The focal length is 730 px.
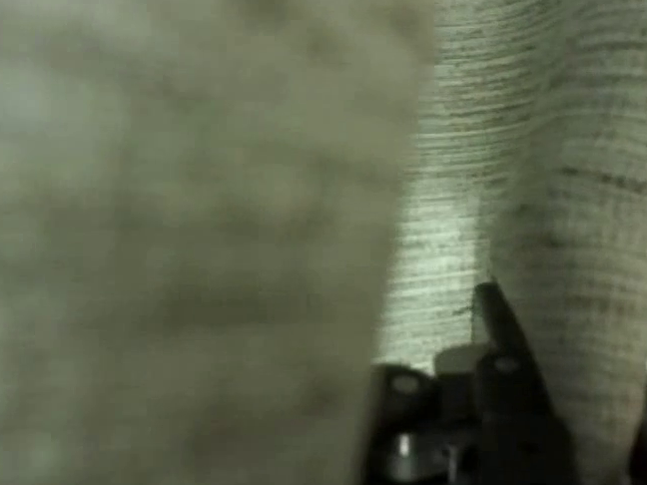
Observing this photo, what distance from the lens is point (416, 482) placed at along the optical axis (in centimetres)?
12.1

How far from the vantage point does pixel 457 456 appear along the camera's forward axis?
12.2cm

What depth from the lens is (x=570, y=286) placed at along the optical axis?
0.386ft

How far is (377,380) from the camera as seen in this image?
0.116 metres

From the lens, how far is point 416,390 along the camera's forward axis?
11.8cm
